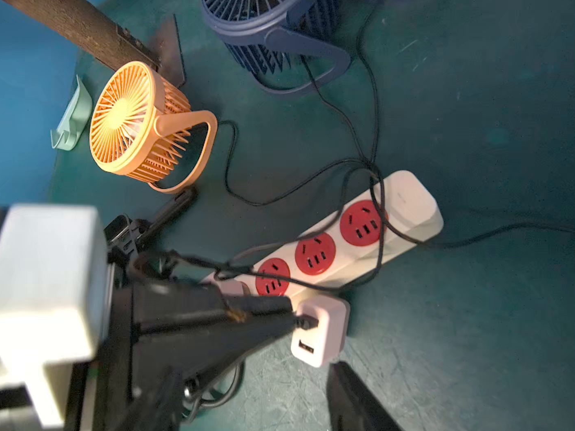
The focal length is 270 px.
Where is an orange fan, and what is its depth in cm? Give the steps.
Position in the image: (145, 120)
Opposite edges: (130, 176), (174, 87)
Span in pixels = √((174 − 130)² + (176 − 87)²) = 99 px
Actual span ≈ 11.5 cm
Depth = focal length × actual span / span in pixels = 270 × 11.5 / 99 = 31.4 cm
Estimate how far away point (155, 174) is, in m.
0.357
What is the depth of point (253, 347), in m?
0.134
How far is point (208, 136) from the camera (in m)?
0.363
